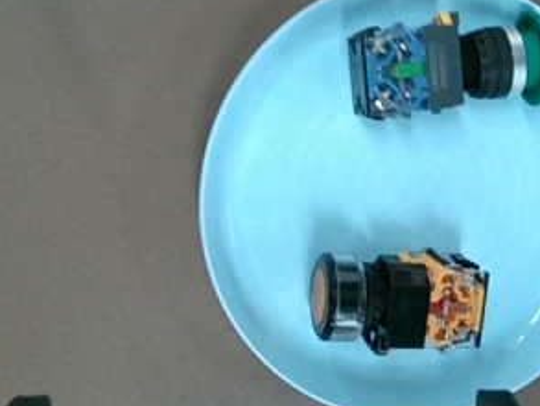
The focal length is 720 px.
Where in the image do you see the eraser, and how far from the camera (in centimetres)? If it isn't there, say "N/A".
N/A
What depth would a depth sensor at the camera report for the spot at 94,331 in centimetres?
about 30.1 centimeters
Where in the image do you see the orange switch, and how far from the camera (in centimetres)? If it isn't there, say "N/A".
397,301, 28.1 centimeters
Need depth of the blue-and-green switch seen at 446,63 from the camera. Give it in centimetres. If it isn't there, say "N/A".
about 26.6 centimeters
